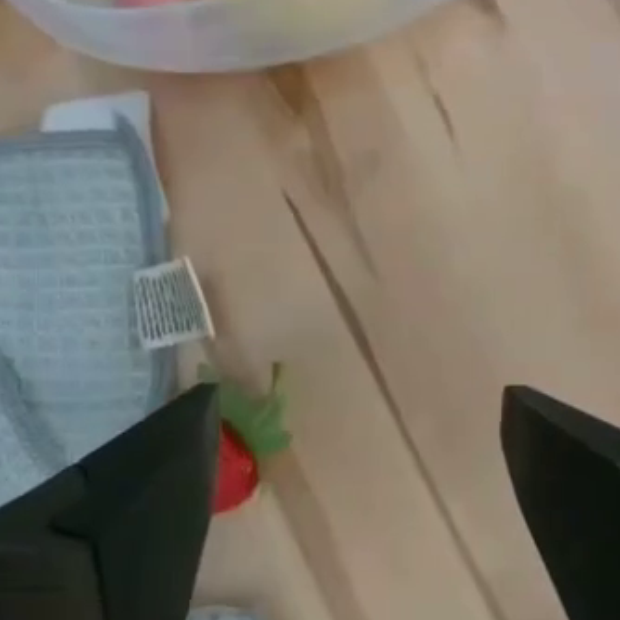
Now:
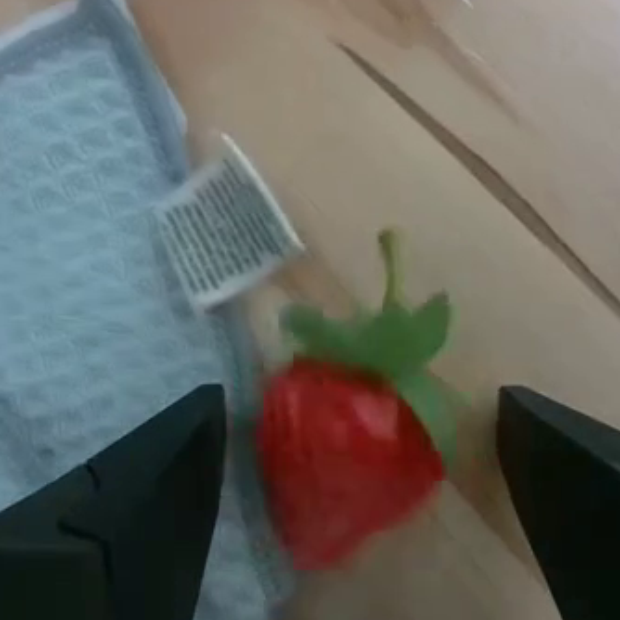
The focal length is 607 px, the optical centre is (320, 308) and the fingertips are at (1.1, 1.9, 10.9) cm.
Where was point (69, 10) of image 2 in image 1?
[108, 126]
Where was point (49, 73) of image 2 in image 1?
[82, 162]
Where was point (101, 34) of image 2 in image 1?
[125, 151]
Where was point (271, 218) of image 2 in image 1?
[202, 309]
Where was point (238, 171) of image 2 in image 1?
[188, 276]
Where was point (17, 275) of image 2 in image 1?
[33, 285]
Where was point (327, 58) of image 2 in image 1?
[271, 200]
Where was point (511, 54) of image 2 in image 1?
[385, 234]
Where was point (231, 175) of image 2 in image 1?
[184, 275]
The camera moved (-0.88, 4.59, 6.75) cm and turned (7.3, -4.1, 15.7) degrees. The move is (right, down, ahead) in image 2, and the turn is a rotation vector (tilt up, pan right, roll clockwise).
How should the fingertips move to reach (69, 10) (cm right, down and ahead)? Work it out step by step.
Match in image 1: (108, 126)
Lens distortion: small
With the camera's turn undone = (108, 126) rotated by (-7.3, 4.1, -15.7) degrees = (131, 265)
Shift in y = 265 - 10 = 255 px
Pixels from centre = 265 - 308 = -43 px
Depth = (focal length · move down - pixels from centre · move ahead) / shift = (607 · 4.59 - (-43) · 6.75) / 255 = (2786.13 - (-290.25)) / 255 = 3076.38 / 255 = 12.1 cm
Right of the camera = (x - centre x) · depth / focal length = (69 - 320) · 12.1 / 607 = -5.0 cm
Down from the camera = (y - centre y) · depth / focal length = (10 - 308) · 12.1 / 607 = -5.9 cm
Offset = (right, down, depth) - fingertips = (-5.0, -5.9, 12.1) - (1.1, 1.9, 10.9) = (-6.1, -7.8, 1.2) cm
Would closing now pinch that exact spot? no
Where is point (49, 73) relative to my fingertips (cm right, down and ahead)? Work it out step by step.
Match in image 1: (82, 162)
Lens distortion: small
With the camera's turn undone = (82, 162) rotated by (-7.3, 4.1, -15.7) degrees = (115, 304)
Shift in y = 304 - 73 = 231 px
Pixels from centre = 304 - 308 = -4 px
Depth = (focal length · move down - pixels from centre · move ahead) / shift = (607 · 4.59 - (-4) · 6.75) / 231 = (2786.13 - (-27)) / 231 = 2813.13 / 231 = 12.2 cm
Right of the camera = (x - centre x) · depth / focal length = (49 - 320) · 12.2 / 607 = -5.4 cm
Down from the camera = (y - centre y) · depth / focal length = (73 - 308) · 12.2 / 607 = -4.7 cm
Offset = (right, down, depth) - fingertips = (-5.4, -4.7, 12.2) - (1.1, 1.9, 10.9) = (-6.5, -6.6, 1.3) cm
Would closing now pinch that exact spot? no
